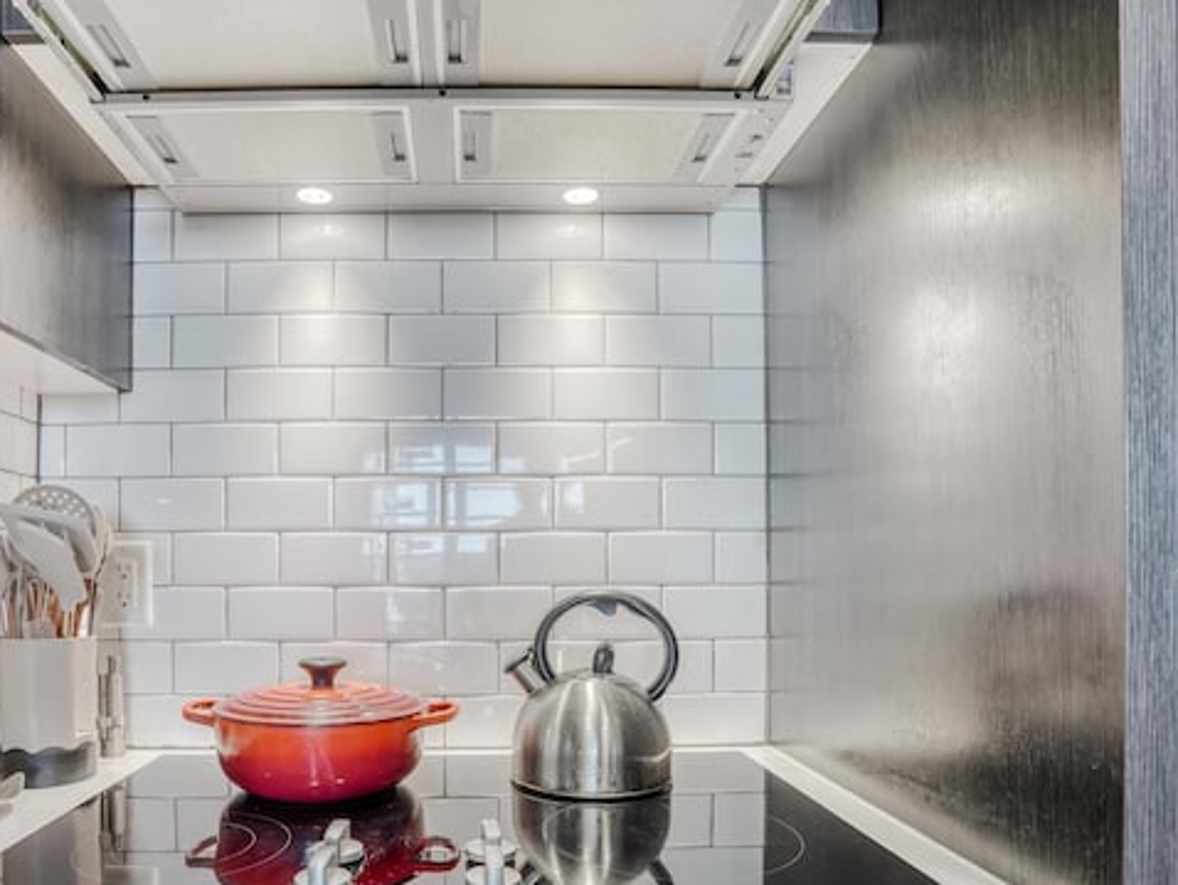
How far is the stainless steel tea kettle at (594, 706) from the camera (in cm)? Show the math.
Edges: (591, 591), (591, 800)
Real span: about 25.3 cm
Span in pixels = 800 - 591 = 209 px
Focal length: about 960 px
Distance = focal length * real span / span in pixels = 960 * 25.3 / 209 = 116.2 cm
